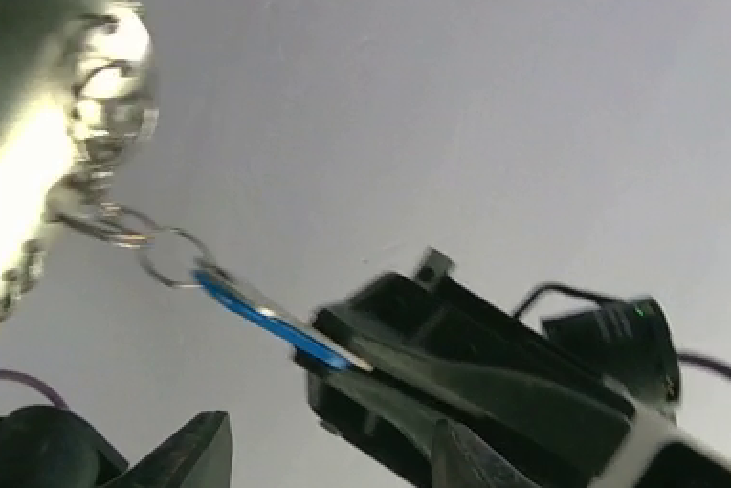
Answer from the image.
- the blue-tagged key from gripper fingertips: 4.7 cm
